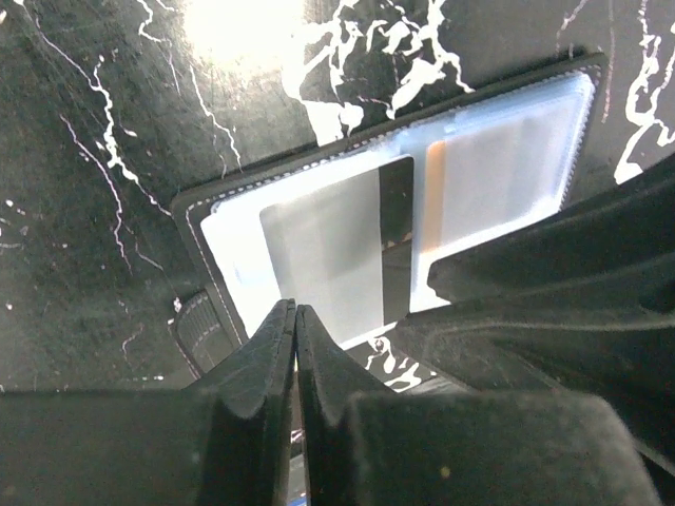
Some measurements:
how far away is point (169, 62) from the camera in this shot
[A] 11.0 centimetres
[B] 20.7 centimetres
A

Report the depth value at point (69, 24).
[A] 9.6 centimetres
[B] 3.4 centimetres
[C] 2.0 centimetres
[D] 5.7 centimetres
A

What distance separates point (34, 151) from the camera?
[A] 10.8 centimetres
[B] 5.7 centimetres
A

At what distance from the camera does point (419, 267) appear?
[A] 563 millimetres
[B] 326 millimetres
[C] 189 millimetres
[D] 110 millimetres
C

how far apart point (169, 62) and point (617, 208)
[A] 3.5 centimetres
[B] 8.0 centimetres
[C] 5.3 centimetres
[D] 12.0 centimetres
D

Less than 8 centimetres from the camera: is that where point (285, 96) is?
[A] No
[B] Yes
A

